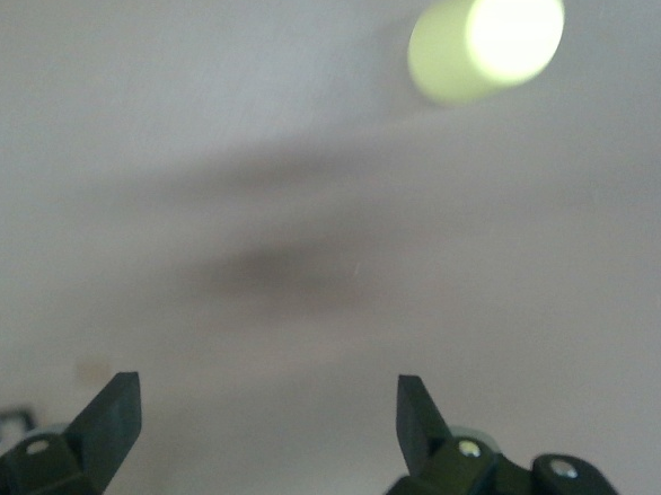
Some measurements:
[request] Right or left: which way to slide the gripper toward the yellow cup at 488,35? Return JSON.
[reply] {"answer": "right"}
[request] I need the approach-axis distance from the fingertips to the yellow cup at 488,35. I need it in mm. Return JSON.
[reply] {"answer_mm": 101}
